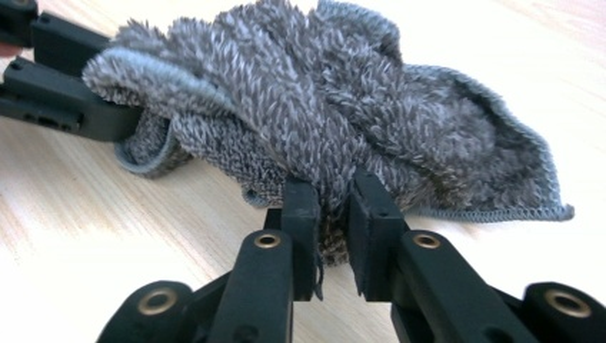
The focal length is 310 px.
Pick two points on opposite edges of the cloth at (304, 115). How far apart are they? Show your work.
Real size ≈ 18.1 cm
Edge pixels: (120, 29), (526, 219)
Size in the image = √((526 − 120)² + (219 − 29)²) = 448 px
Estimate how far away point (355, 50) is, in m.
0.10
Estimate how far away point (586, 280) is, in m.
0.13
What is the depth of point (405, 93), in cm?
10.0
